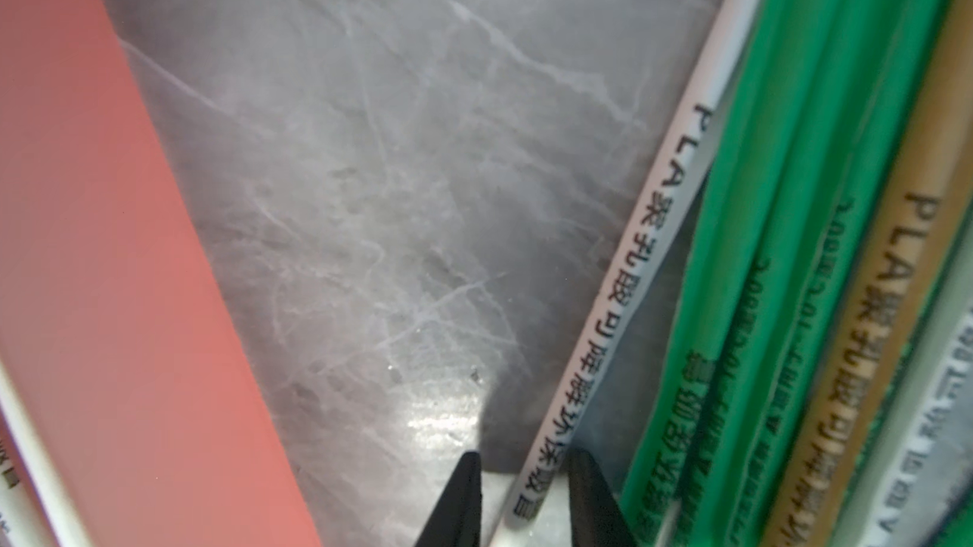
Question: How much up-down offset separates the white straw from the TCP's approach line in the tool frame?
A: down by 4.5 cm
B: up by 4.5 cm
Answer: B: up by 4.5 cm

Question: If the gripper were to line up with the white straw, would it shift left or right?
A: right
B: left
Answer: A: right

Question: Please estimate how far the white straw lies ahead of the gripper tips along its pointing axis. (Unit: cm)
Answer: 0.9 cm

